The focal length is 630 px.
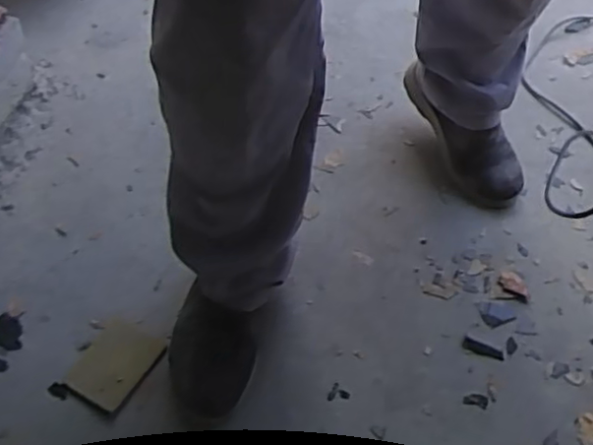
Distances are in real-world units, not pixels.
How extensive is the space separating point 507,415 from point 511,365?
6.6 centimetres

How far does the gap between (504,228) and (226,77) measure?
59.0cm

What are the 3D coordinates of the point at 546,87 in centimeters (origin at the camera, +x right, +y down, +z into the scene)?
(43.1, -23.3, 109.1)

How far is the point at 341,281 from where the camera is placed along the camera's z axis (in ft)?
2.83

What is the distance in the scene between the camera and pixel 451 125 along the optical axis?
0.95m

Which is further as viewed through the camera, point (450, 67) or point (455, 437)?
point (450, 67)

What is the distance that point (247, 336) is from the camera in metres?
0.75

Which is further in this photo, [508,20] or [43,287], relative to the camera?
[43,287]

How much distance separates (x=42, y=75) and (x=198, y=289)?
0.48 meters

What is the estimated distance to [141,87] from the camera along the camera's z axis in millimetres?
1030

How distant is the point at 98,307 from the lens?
811mm

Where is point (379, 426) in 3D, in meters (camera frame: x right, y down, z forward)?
(0.098, 0.241, 0.748)

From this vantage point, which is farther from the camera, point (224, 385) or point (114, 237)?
point (114, 237)

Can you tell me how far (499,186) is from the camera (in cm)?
94.2

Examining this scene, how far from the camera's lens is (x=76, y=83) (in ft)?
3.34

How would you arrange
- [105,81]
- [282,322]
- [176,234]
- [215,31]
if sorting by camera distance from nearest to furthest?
[215,31]
[176,234]
[282,322]
[105,81]

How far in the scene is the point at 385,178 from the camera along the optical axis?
3.164 ft

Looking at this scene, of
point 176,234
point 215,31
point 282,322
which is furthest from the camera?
point 282,322

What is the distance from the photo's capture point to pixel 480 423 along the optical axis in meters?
0.76

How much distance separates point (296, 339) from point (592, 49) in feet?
2.68

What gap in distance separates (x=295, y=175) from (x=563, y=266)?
45.2cm

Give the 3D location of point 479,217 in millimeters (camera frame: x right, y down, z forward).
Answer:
(269, -8, 929)

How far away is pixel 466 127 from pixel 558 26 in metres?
0.46
